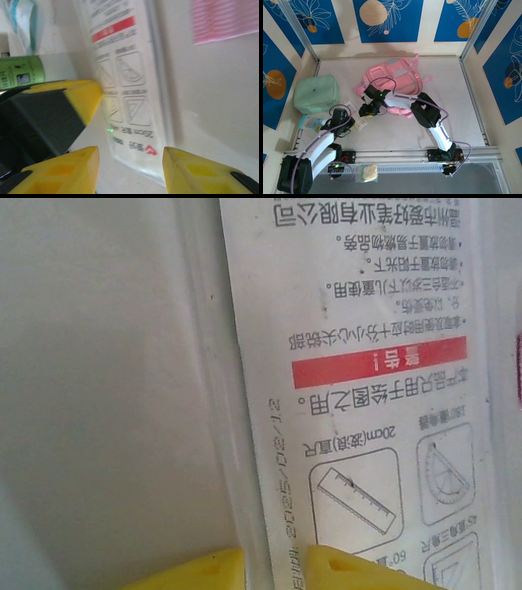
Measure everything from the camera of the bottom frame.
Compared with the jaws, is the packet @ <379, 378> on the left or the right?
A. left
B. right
B
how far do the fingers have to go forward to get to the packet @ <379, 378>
0.017 metres
